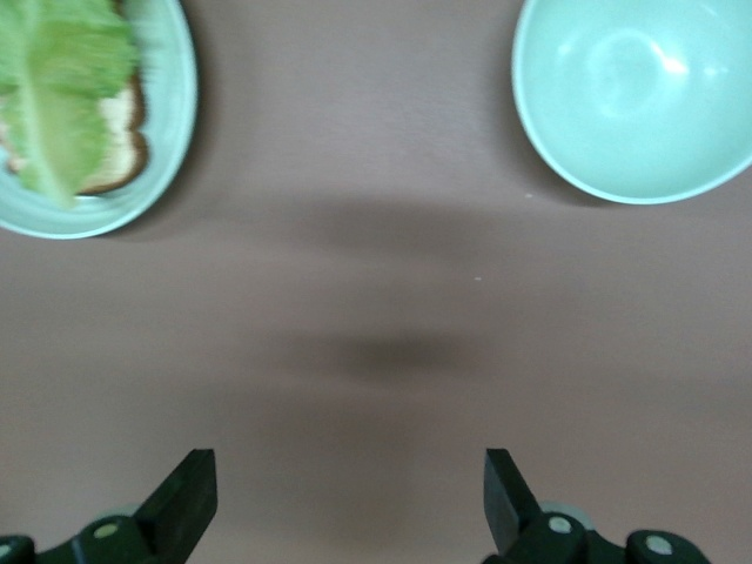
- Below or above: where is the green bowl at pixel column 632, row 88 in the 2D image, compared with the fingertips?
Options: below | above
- above
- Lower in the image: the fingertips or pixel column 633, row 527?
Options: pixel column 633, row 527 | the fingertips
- pixel column 633, row 527
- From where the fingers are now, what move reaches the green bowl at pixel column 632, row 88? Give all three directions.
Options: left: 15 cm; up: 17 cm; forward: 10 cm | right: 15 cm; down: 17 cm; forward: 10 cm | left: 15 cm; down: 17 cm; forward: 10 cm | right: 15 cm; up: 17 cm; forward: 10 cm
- right: 15 cm; up: 17 cm; forward: 10 cm
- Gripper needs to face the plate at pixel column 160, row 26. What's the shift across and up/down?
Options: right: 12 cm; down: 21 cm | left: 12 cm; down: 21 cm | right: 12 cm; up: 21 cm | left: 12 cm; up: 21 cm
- left: 12 cm; up: 21 cm
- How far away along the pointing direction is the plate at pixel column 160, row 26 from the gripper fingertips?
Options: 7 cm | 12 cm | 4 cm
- 12 cm
